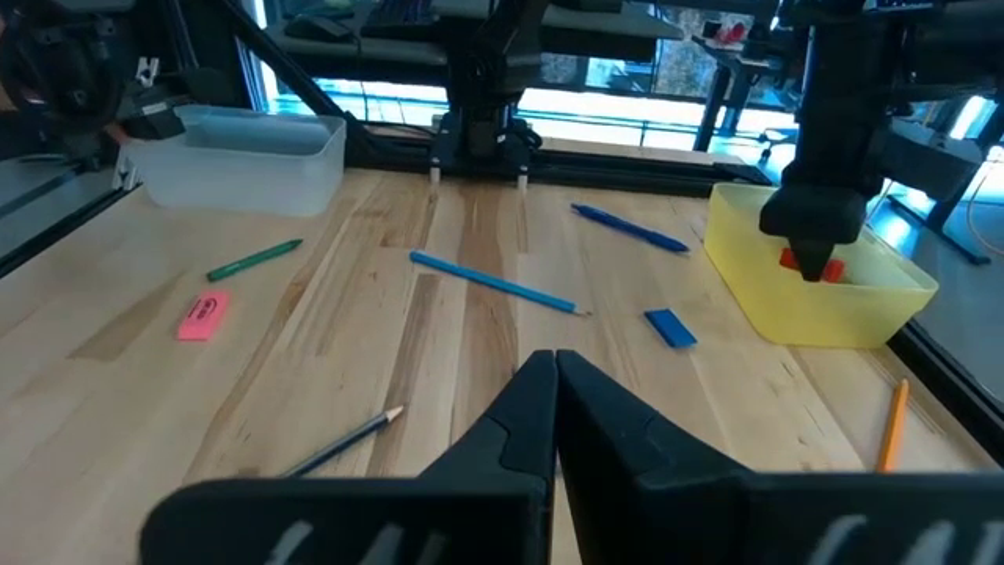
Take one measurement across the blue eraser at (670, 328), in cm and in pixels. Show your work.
Physical span ~ 4.1 cm
Edge pixels: (655, 310), (686, 346)
Apparent span = sqrt((686 - 655)**2 + (346 - 310)**2) = 48 px
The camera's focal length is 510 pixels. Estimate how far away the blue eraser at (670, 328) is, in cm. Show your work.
Depth = focal length * physical span / apparent span = 510 * 4.1 / 48 = 43.6 cm
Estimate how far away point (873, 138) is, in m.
0.35
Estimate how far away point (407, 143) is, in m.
0.66
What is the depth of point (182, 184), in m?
0.50
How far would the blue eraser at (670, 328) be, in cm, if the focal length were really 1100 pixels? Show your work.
Depth = focal length * physical span / apparent span = 1100 * 4.1 / 48 = 94.0 cm
